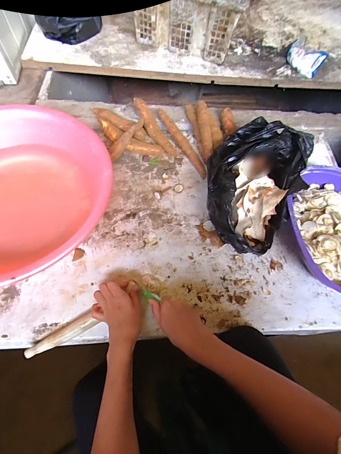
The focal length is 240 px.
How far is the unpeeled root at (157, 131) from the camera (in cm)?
65.6
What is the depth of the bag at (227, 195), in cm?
54.8
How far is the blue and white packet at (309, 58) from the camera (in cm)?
76.3
